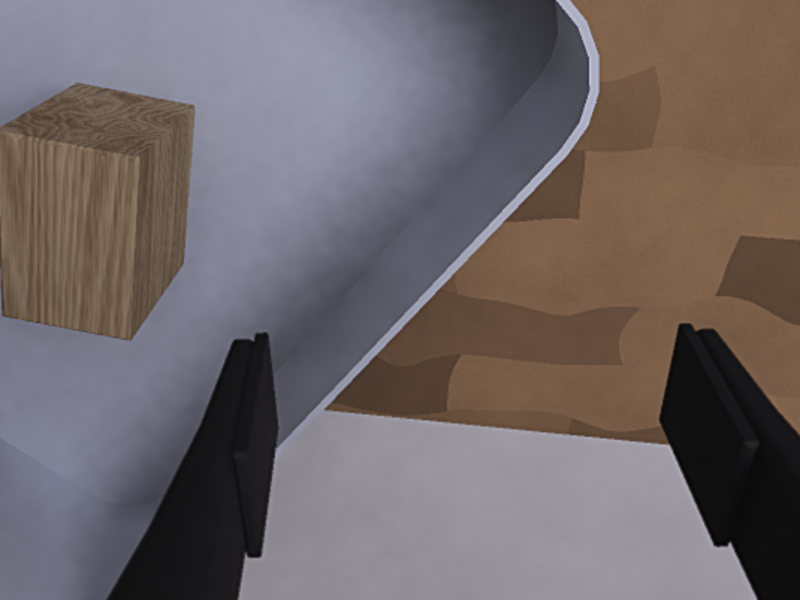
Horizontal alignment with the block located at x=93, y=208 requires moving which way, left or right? Left
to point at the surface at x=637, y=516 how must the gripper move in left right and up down Right by 11.0 centimeters / down by 24.0 centimeters
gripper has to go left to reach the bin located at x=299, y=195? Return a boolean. True
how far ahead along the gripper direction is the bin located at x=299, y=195 21.6 centimeters
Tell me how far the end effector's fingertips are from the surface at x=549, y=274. 24.5 centimeters
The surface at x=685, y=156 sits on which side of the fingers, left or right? Right
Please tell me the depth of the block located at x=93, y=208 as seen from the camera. 26.1 centimeters
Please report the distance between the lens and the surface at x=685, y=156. 30.5 centimeters
